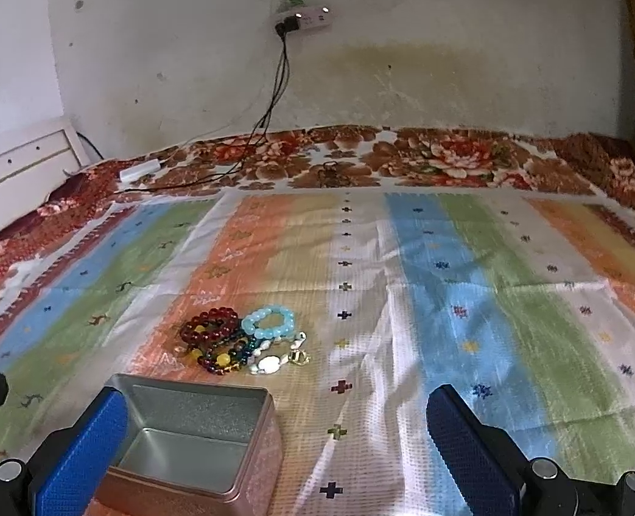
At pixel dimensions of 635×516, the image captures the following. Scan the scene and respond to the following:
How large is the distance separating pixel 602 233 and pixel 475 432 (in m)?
0.777

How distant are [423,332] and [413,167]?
0.658 metres

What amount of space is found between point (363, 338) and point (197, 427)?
0.197 meters

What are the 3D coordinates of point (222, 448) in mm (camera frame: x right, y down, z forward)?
(-76, 156, 272)

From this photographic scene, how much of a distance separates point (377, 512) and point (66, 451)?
0.714 feet

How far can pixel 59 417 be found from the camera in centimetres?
28.8

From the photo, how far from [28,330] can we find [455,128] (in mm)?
1186

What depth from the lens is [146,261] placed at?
0.604 meters

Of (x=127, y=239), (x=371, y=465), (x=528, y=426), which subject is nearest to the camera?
(x=371, y=465)

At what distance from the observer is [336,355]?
377 mm

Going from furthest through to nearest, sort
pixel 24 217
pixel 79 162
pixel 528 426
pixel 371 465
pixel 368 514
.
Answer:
1. pixel 79 162
2. pixel 24 217
3. pixel 528 426
4. pixel 371 465
5. pixel 368 514

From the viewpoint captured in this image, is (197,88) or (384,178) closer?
(384,178)

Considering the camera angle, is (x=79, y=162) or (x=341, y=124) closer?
(x=341, y=124)

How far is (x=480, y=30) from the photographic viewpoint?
0.924 m

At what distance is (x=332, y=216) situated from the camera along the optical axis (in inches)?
28.09

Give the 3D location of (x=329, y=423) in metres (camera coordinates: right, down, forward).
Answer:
(0.012, 0.138, 0.292)

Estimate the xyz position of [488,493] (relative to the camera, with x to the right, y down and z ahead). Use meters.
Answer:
(0.042, 0.054, 0.069)

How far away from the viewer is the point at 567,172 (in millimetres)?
874

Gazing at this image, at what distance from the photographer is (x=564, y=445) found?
0.786 feet

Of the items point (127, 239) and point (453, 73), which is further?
point (453, 73)

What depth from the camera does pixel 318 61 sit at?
3.435 feet

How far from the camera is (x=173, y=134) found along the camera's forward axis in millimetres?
1212
